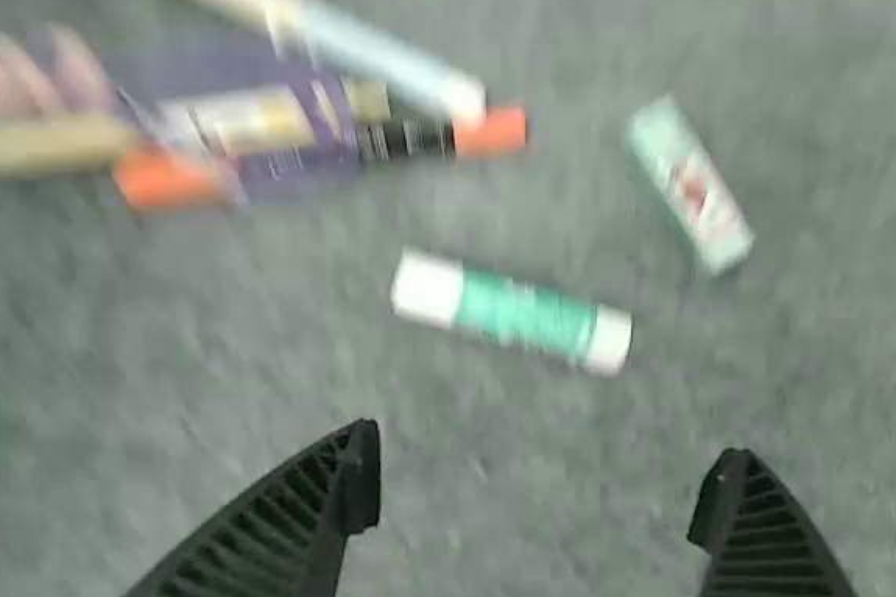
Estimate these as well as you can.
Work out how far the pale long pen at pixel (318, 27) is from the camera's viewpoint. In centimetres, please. 24.2 cm.
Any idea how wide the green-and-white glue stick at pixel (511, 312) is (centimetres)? 2.3 cm.
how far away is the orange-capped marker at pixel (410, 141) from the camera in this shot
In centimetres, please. 24.6 cm.
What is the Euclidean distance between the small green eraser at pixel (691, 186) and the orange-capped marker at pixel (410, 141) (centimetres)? 9.7 cm.
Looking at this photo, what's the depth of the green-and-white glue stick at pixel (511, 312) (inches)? 9.3 in.
